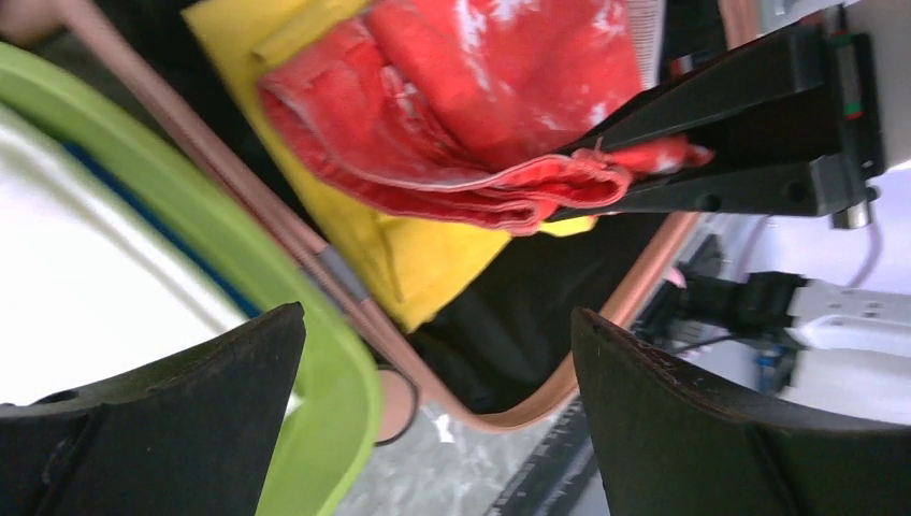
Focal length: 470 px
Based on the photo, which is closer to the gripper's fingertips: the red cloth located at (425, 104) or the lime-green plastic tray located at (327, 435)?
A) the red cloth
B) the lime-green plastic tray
A) the red cloth
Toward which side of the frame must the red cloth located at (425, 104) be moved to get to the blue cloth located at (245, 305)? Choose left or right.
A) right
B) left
B) left
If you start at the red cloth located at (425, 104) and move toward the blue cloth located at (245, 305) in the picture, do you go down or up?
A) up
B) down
B) down
